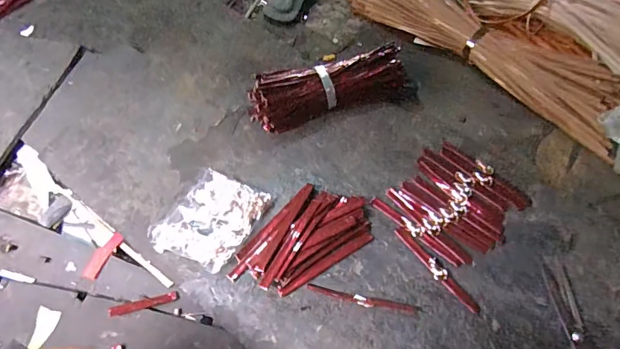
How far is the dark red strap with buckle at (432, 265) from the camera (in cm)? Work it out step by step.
Endpoints: (395, 229), (479, 312)
Actual size ≈ 15.4 cm
Apparent size = √((479 − 395)² + (312 − 229)²) = 118 px
Focal length ≈ 440 px
Distance = focal length × actual size / apparent size = 440 × 15.4 / 118 = 57.4 cm
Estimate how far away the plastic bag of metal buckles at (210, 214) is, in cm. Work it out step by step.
Endpoints: (150, 242), (272, 196)
Actual size ≈ 18.4 cm
Apparent size = √((272 − 150)² + (242 − 196)²) = 130 px
Distance = focal length × actual size / apparent size = 440 × 18.4 / 130 = 62.3 cm
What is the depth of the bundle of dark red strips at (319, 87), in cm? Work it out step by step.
Endpoints: (250, 113), (407, 74)
Actual size ≈ 26.2 cm
Apparent size = √((407 − 250)² + (113 − 74)²) = 162 px
Distance = focal length × actual size / apparent size = 440 × 26.2 / 162 = 71.2 cm
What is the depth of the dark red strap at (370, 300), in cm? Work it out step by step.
Endpoints: (307, 287), (418, 311)
Actual size ≈ 14.4 cm
Apparent size = √((418 − 307)² + (311 − 287)²) = 114 px
Distance = focal length × actual size / apparent size = 440 × 14.4 / 114 = 55.6 cm
